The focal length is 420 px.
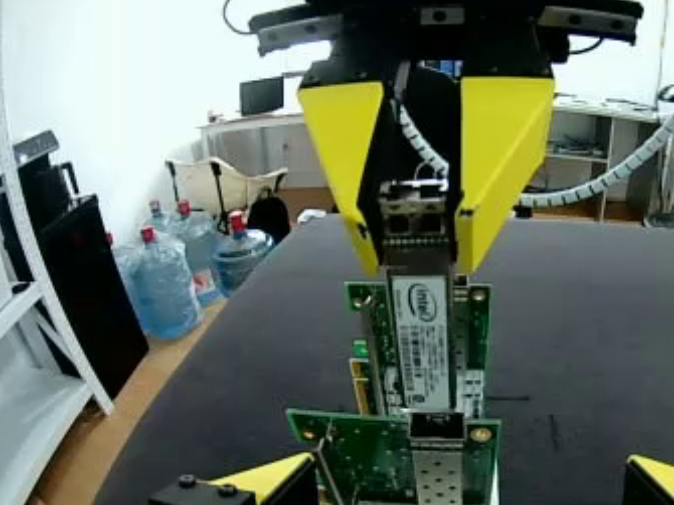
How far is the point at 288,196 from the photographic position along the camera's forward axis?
131.40 inches

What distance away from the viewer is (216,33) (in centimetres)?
267.4

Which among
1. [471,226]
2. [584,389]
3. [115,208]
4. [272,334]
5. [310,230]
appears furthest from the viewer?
[115,208]

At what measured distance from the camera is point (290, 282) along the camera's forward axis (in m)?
0.514

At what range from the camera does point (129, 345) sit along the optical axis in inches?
64.06

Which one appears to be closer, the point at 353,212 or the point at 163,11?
the point at 353,212

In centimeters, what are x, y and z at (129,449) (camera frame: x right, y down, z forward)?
(-19.2, 15.4, 30.7)

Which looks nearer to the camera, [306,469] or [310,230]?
[306,469]

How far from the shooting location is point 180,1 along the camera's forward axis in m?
2.255

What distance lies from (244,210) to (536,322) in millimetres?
1908

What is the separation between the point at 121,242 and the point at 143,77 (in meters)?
0.918

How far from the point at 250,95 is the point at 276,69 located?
0.637 m

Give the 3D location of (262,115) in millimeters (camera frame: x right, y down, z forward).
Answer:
(-511, -858, 2583)

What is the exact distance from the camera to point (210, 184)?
2006 mm

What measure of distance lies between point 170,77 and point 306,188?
1466 mm

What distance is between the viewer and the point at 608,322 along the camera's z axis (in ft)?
1.145

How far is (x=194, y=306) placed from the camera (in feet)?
6.029

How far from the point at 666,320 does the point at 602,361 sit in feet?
0.370

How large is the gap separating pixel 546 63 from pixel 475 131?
3.8 cm

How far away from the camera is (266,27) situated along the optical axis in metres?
0.158

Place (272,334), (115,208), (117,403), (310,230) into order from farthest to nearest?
(115,208) > (117,403) > (310,230) > (272,334)

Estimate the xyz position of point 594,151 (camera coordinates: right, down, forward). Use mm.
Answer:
(1560, -690, 2258)

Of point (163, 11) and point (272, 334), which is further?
point (163, 11)
